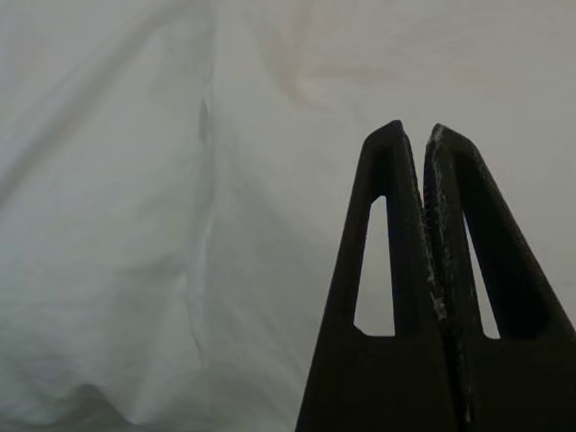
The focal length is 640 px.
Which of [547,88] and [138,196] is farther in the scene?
[138,196]

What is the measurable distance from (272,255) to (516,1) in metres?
0.193

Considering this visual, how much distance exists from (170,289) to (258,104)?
13.3cm

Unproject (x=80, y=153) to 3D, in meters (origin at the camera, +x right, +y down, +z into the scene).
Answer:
(-0.114, -0.036, 0.374)

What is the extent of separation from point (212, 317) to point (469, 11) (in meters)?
0.206

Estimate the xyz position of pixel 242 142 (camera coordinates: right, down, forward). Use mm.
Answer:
(-19, -33, 288)

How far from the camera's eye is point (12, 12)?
1.402 feet

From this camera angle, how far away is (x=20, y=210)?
0.368 m

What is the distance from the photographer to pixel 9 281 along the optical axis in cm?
36.5

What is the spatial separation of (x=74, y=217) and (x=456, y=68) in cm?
21.9

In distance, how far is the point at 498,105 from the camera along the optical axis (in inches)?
11.36

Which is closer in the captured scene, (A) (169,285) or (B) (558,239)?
(B) (558,239)

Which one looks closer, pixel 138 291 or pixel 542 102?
pixel 542 102

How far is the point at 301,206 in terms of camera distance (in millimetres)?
279

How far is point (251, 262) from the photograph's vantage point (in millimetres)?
296

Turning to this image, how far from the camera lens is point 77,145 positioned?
376 millimetres

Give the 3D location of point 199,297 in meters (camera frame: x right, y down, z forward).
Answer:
(-0.044, 0.041, 0.340)

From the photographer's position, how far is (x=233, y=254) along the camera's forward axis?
30.2 cm

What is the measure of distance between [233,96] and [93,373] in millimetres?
176

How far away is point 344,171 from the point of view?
0.281 m

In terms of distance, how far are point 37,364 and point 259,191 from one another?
0.566 feet
